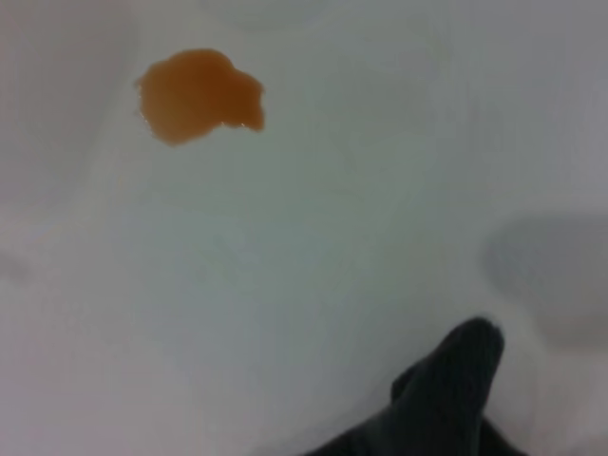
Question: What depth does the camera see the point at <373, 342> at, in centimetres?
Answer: Close to 20.6 cm.

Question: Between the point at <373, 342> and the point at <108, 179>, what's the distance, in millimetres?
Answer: I'd say 120 mm.

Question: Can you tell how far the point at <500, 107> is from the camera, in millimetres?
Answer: 216 mm, roughly.

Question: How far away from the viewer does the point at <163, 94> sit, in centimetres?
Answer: 23.1 cm from the camera.

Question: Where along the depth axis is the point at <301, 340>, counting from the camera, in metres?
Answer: That's 0.209 m.

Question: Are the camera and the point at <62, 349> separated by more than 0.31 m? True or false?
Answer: false

